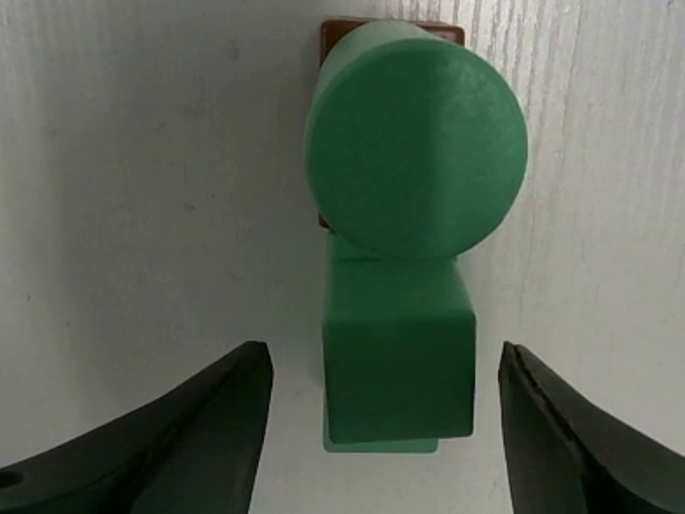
Straight-line check: does the green block seen at (399,394) lie within 7.3 mm of the fingertips? (Y/N)
N
Which way does the green cylinder seen at (416,163) need to move relative to the camera to reach the green block seen at (399,394), farther or closer?
farther
Which direction on screen, down or up, brings the green cylinder seen at (416,163) to the green block seen at (399,394)?
down
